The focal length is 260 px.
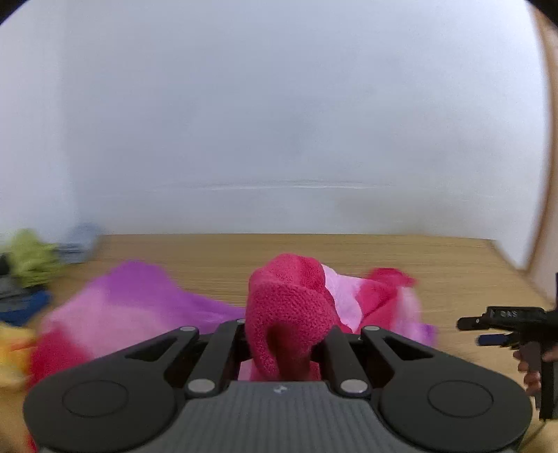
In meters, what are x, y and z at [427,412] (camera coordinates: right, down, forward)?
(0.034, 0.040, 0.041)

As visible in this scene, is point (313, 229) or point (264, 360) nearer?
point (264, 360)

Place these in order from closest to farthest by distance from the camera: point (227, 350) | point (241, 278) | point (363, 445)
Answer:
point (363, 445)
point (227, 350)
point (241, 278)

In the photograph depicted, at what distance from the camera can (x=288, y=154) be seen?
646mm

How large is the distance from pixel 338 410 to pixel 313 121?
2.124 feet

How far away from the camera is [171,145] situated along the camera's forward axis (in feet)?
2.123

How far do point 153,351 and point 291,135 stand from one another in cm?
62.7

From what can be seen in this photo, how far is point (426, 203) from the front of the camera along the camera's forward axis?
67.1cm

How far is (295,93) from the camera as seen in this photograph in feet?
1.862

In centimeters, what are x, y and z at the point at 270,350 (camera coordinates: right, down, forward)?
(-0.3, 4.4, 9.4)

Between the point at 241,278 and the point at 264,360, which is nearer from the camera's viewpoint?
the point at 264,360

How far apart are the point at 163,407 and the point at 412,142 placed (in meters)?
0.735

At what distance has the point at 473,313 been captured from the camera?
0.385 metres

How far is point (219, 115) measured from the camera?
0.603 meters

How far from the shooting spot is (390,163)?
0.631 metres

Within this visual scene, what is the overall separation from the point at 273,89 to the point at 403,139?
0.362 metres

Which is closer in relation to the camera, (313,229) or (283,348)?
(283,348)

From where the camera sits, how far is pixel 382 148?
0.615 meters

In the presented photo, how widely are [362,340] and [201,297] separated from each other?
1.448ft

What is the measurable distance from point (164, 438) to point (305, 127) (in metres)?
0.661

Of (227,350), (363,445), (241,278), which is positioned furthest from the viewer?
(241,278)

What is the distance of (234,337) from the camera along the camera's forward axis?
88mm

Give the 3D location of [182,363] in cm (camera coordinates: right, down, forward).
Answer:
(-3.0, 4.0, 7.1)
